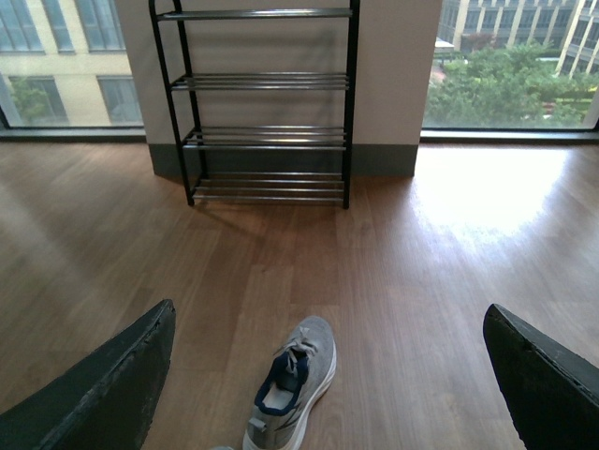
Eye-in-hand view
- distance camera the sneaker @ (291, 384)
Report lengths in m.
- 0.520 m.
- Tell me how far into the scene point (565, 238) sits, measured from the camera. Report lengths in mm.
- 1016 mm.
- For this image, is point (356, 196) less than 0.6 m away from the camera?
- Nope.
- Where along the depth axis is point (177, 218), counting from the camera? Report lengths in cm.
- 109.5 cm.
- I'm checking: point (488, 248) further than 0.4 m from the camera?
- Yep.
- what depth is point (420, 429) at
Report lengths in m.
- 0.581 m.
